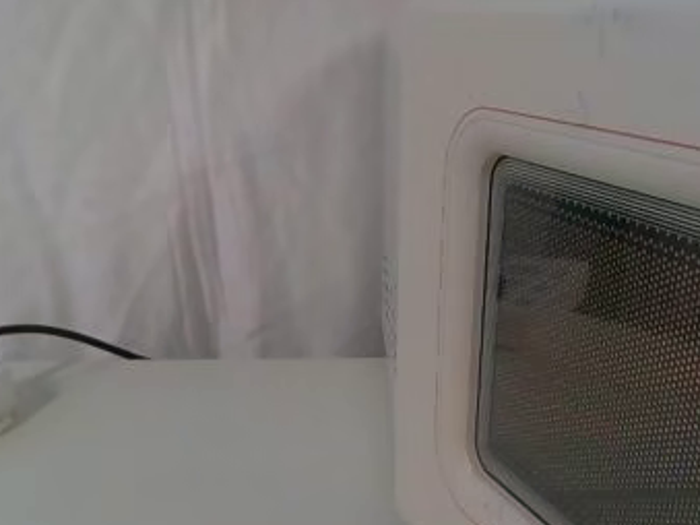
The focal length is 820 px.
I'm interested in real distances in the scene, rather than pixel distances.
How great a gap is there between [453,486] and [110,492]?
0.206 m

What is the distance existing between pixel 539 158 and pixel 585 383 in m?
0.073

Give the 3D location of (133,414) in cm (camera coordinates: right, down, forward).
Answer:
(-14.0, 9.9, 54.1)

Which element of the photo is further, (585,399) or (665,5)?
(585,399)

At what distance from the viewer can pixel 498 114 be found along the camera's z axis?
27.7 cm

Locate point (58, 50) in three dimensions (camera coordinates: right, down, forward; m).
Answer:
(-0.208, -0.151, 0.636)

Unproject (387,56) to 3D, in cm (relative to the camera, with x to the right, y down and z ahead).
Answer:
(2.9, -15.1, 62.9)

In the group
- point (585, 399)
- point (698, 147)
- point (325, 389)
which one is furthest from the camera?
point (325, 389)

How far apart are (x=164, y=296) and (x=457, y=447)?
1.316ft

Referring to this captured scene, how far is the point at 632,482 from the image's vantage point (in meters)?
0.236

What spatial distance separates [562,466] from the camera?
0.269 meters

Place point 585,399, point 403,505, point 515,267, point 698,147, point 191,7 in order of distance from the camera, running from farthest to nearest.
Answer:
point 191,7
point 403,505
point 515,267
point 585,399
point 698,147

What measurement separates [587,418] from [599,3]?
12.5 cm

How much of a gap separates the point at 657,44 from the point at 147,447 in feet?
1.271

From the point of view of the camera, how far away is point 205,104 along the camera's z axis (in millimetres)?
642

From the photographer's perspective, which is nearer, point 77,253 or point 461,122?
point 461,122

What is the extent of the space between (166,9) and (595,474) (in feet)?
1.631

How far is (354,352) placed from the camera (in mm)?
687

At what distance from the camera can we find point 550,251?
26.8 centimetres

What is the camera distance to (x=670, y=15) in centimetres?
20.1

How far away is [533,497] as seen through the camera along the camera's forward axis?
285 mm

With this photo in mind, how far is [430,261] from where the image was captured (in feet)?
1.092

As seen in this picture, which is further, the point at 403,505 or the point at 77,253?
the point at 77,253
